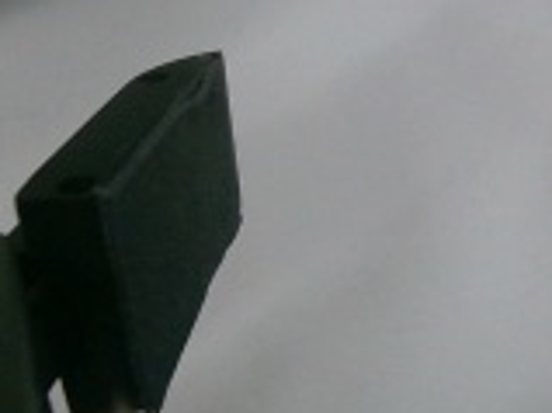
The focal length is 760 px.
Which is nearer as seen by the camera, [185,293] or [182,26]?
[185,293]

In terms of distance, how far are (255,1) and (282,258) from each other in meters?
0.07

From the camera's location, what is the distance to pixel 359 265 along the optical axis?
0.17m

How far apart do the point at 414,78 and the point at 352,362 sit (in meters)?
0.07

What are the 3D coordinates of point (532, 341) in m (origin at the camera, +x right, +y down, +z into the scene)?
(0.060, 0.032, 0.172)

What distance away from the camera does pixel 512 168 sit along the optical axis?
0.606 ft

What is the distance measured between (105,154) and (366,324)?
0.10m

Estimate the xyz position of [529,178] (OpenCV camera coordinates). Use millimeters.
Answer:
(64, -7, 184)

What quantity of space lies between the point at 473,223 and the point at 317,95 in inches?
1.96

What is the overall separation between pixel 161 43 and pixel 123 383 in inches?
4.68

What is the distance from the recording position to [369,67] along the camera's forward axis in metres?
0.19

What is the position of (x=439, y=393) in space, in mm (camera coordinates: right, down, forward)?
(36, 41, 167)

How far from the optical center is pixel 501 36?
19.7 centimetres

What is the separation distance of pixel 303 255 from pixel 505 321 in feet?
0.16

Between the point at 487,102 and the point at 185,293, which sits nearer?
the point at 185,293

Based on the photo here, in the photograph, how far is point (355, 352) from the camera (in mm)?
168

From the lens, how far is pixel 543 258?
17.8cm

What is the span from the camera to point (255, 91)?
18.6 cm

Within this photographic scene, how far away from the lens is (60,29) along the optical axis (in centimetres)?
18.7

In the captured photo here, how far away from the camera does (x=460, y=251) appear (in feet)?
0.58
